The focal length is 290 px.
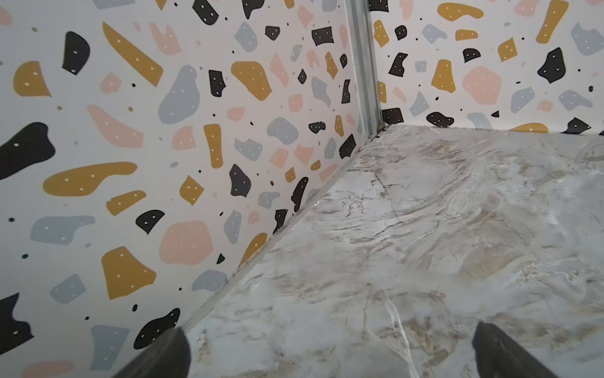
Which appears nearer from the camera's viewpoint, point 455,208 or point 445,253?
point 445,253

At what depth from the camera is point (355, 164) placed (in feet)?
1.532

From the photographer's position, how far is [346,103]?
56.1 centimetres

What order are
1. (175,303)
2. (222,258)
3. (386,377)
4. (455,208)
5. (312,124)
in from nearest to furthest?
(386,377) < (455,208) < (175,303) < (222,258) < (312,124)

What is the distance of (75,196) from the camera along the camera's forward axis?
0.280 meters

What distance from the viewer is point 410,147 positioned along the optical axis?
46.4 cm

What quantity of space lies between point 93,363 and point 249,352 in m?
0.166

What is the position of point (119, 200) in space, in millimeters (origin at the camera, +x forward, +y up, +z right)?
(306, -9, -176)

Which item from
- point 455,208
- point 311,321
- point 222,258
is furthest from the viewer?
point 222,258

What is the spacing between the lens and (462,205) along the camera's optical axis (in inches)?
12.66

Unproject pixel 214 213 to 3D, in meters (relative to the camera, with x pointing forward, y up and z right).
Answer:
(0.388, -0.028, -0.109)

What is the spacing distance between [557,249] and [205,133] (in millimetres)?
387

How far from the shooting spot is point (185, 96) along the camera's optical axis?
340 mm

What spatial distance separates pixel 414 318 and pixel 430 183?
192 mm

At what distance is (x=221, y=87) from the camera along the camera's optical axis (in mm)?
371

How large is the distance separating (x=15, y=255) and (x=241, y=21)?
0.314m

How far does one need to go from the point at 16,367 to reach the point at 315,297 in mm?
247

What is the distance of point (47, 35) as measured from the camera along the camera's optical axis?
25.2 cm

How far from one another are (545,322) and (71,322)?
39.9cm

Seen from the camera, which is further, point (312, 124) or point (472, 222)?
point (312, 124)

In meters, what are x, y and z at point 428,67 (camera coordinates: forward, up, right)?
(0.450, 0.188, 0.210)

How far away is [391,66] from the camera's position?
1.586 ft

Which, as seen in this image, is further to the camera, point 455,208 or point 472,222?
point 455,208
